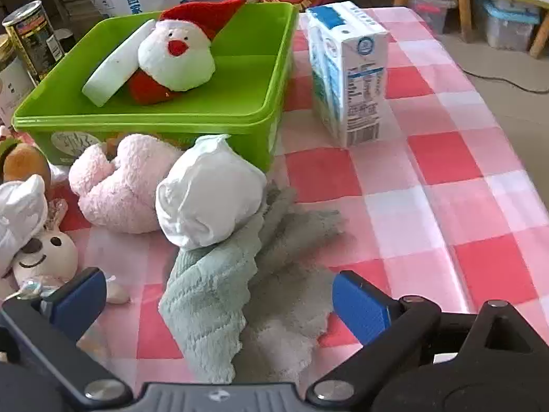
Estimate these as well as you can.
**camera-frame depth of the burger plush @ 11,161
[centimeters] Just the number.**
29.5

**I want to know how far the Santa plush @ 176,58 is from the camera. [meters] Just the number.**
0.361

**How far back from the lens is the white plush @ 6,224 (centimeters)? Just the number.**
23.5

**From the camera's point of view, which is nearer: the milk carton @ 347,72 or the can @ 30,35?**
milk carton

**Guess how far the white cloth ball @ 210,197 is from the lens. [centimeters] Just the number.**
22.4

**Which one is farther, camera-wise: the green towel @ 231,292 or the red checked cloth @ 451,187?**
red checked cloth

